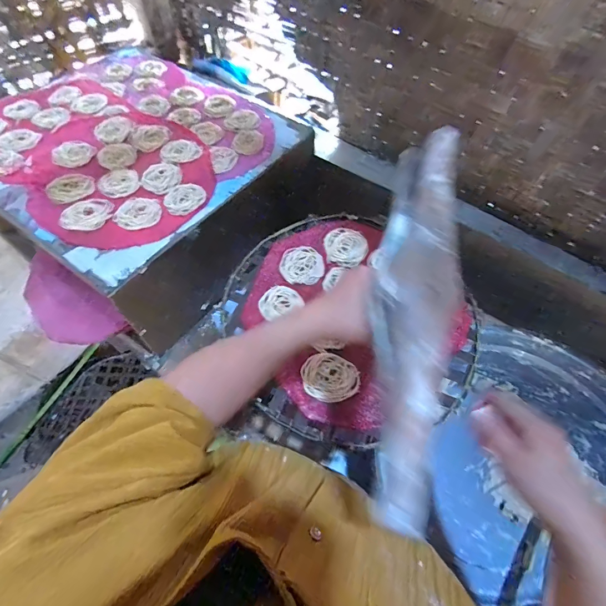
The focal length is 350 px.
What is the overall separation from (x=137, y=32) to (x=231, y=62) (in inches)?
11.81

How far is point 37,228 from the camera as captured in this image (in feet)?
1.846

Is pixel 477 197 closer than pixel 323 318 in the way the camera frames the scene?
No

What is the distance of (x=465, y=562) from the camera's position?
1.779 ft

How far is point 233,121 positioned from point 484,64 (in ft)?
1.607

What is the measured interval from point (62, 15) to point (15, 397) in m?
1.289

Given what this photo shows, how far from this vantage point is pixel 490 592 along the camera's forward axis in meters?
0.521

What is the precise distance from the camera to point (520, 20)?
21.51 inches

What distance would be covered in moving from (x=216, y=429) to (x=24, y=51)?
118.2 centimetres

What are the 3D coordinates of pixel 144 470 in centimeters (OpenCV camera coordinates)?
(-11.3, 12.0, 24.9)

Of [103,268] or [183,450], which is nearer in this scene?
[183,450]

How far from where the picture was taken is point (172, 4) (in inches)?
39.93

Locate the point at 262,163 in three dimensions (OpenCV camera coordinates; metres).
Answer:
(-0.079, -0.270, 0.673)

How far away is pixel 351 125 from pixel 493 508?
2.962 feet

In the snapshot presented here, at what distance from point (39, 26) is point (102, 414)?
115.9cm

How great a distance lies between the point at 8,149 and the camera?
665 mm

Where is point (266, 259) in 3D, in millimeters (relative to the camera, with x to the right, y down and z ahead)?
(-62, -73, 583)

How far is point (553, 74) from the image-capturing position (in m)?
0.569

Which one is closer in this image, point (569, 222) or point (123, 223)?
point (123, 223)

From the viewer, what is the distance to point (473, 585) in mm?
524

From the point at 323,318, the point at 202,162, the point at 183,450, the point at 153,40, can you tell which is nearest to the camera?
the point at 183,450

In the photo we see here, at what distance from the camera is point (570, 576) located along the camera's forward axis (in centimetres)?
27.7

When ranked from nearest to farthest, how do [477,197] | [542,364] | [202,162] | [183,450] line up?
1. [183,450]
2. [542,364]
3. [202,162]
4. [477,197]
